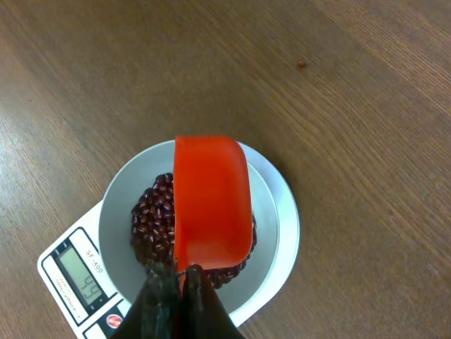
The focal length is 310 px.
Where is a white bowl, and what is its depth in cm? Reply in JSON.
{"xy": [150, 164], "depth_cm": 23.3}
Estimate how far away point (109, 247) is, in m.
0.216
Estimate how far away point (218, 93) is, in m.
0.315
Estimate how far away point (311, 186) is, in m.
0.279
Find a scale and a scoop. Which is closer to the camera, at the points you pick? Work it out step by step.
Scale: at (94, 308), depth ≈ 26.8 cm
Scoop: at (210, 180), depth ≈ 11.5 cm
Depths: 11.5 < 26.8
Answer: scoop
